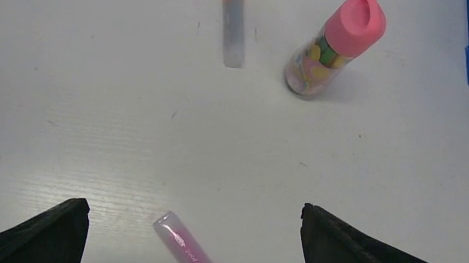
Q1. In which lateral direction, left or right, does the pink highlighter near (169, 227) sit relative to the gripper?
A1. Left

Q2. Along the approach direction, how far is the pink highlighter near (169, 227) past the fingertips in m? No need to be exact.
A2. Roughly 0.11 metres

